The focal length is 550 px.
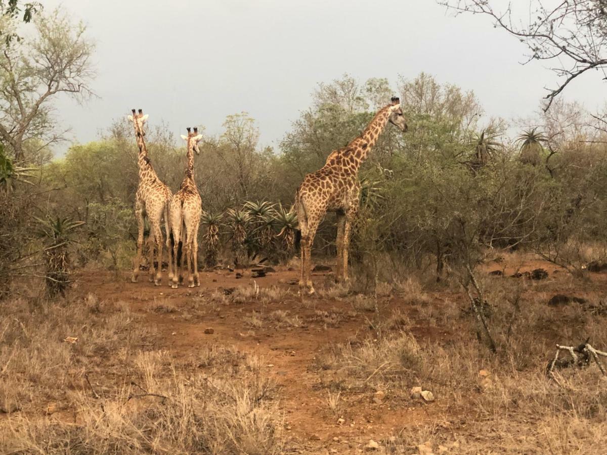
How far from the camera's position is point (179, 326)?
834 cm

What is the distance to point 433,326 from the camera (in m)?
7.81

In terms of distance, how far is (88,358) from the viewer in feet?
21.0

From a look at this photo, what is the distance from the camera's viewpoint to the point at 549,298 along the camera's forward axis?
9516 millimetres

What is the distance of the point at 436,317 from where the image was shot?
27.1 feet

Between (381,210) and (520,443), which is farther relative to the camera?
(381,210)

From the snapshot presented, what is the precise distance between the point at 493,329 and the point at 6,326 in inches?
243

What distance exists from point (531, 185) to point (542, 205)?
383cm

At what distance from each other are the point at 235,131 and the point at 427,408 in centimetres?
1891

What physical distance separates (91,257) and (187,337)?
319 inches

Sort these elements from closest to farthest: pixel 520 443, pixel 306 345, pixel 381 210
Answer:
pixel 520 443
pixel 306 345
pixel 381 210

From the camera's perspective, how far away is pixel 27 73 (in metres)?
22.6

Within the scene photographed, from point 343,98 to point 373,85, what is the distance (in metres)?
1.44

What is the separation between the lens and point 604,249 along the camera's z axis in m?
13.5

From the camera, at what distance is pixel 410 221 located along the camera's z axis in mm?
11000

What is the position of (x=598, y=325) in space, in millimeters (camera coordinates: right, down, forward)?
(3820, 1273, 7070)

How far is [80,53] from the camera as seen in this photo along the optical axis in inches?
928

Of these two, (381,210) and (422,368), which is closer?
(422,368)

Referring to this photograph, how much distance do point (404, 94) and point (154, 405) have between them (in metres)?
24.4

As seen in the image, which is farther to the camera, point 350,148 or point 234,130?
point 234,130

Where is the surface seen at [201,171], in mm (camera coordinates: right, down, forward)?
(-3990, -2197, 21281)

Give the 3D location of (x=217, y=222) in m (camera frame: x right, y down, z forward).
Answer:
(-2.40, -0.13, 15.30)

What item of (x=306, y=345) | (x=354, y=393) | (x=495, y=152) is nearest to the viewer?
(x=354, y=393)
